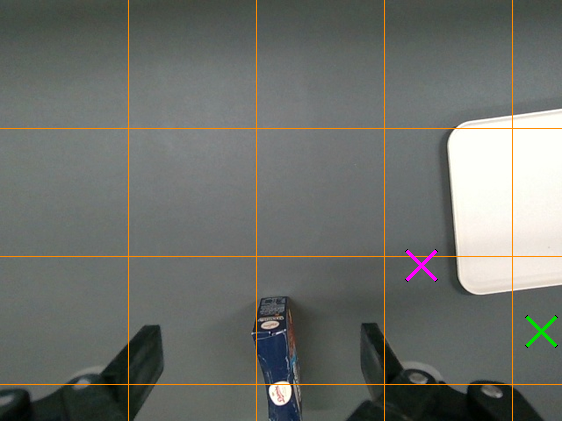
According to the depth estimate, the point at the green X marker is 19.5 inches from the camera.
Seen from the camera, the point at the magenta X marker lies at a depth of 18.9 inches.
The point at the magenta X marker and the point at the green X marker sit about 8.2 inches from each other.
